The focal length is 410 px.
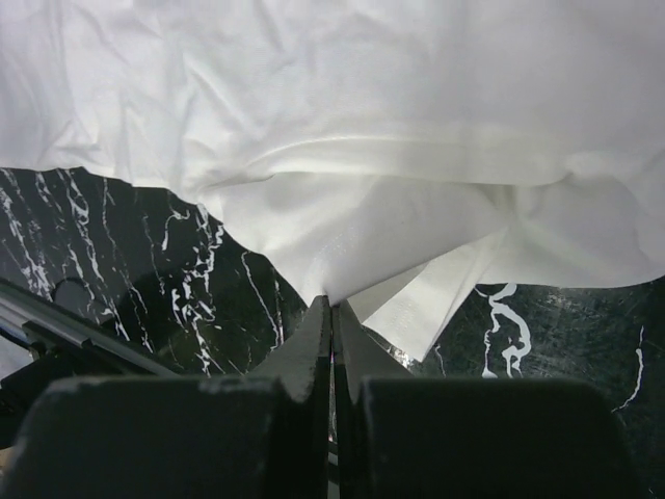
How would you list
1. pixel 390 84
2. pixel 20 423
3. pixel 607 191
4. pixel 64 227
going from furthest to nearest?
pixel 20 423, pixel 64 227, pixel 390 84, pixel 607 191

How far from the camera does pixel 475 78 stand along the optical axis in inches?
5.54

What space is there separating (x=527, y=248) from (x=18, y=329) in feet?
2.107

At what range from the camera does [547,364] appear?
17.7 centimetres

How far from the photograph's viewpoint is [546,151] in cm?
13.8

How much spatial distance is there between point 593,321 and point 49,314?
541mm

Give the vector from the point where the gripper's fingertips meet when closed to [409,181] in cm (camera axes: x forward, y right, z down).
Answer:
(1.1, 3.1, -4.8)

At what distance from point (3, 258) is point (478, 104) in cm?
56.1

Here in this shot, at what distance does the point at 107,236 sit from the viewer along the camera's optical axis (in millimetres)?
329

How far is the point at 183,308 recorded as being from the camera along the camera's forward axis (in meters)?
0.312

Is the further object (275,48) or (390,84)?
(275,48)

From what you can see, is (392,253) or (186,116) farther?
(186,116)

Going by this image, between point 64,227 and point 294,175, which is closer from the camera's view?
point 294,175

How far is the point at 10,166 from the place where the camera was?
0.358 metres

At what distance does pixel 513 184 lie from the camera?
0.146m

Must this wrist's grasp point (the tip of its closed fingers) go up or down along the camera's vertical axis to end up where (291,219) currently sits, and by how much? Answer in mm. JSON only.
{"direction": "up", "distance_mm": 35}

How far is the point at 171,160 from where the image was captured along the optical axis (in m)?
0.245

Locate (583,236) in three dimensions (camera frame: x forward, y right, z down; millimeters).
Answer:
(144, 88, -6)

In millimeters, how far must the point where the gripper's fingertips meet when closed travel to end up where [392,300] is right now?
57

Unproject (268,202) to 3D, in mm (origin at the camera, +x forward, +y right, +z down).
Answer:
(198, -33, -25)

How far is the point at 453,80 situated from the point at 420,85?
12 mm

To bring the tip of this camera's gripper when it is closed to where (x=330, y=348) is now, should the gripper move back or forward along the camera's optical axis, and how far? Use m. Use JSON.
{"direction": "back", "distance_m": 0.051}

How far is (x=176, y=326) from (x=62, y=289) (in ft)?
0.599

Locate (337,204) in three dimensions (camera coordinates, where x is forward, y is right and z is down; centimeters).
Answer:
(17.7, 0.0, -2.2)

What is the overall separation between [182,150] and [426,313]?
155 mm

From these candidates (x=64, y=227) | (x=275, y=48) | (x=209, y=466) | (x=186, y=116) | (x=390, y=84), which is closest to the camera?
(x=209, y=466)

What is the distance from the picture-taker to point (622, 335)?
0.156 meters
